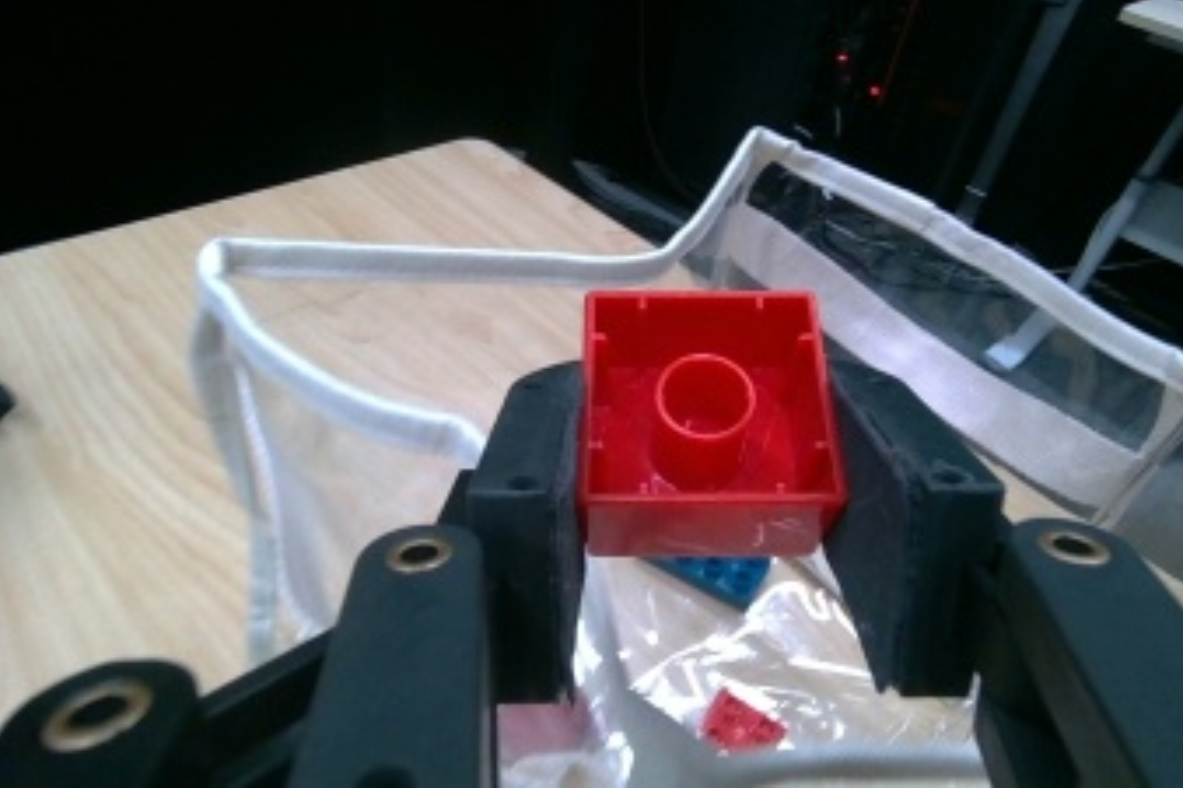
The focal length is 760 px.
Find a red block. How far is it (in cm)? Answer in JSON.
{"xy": [708, 453], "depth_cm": 9.5}
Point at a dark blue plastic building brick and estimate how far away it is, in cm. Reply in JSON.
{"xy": [726, 576], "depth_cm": 37.8}
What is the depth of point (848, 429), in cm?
9.0
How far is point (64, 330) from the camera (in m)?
0.45
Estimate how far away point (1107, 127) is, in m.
1.74
